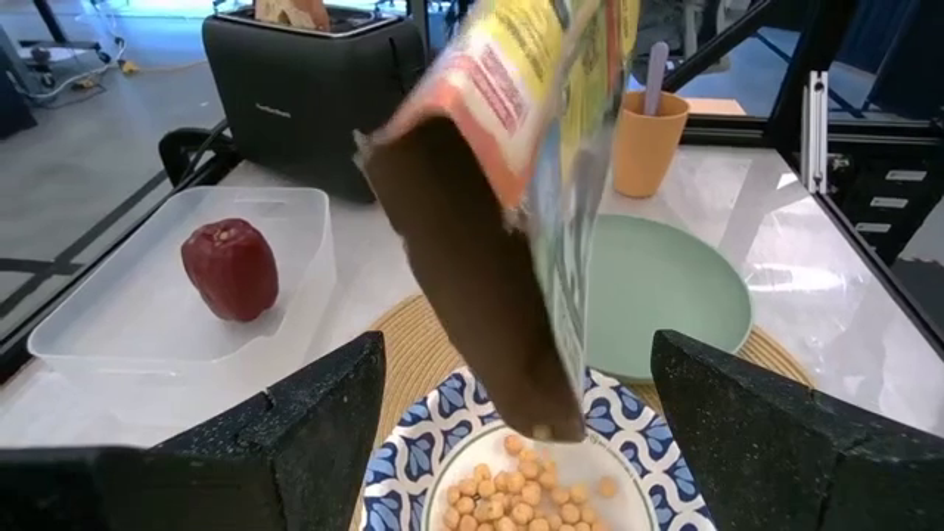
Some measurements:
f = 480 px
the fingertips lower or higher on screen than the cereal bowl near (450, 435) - Higher.
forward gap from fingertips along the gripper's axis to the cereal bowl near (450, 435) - 15 cm.
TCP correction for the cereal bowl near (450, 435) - Left by 3 cm, down by 15 cm.
